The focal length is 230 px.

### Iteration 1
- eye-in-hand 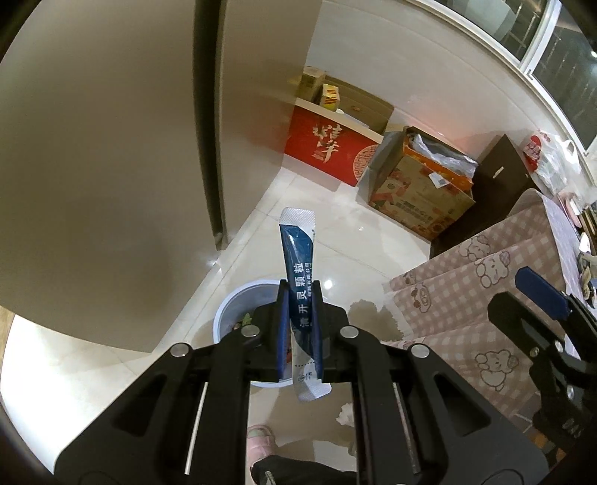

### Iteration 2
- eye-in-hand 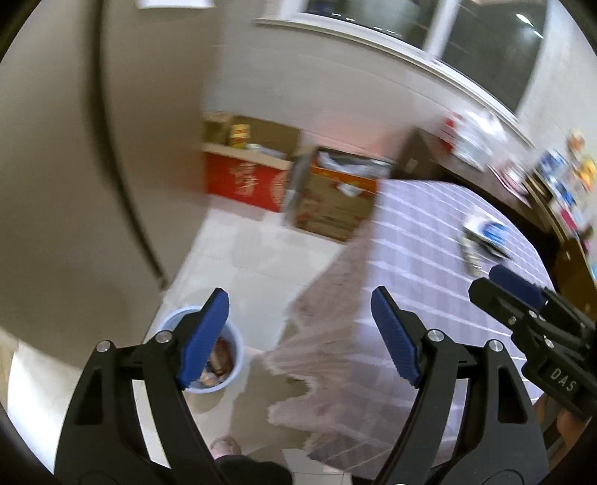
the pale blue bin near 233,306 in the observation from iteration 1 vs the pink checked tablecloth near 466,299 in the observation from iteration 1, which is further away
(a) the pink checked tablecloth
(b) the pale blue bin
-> b
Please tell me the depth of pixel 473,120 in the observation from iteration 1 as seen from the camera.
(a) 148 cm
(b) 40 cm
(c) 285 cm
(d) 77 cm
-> d
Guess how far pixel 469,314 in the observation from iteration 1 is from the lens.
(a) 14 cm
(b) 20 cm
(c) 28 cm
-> c
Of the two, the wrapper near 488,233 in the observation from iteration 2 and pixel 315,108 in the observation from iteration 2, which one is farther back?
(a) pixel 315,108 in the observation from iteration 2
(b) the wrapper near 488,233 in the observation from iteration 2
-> a
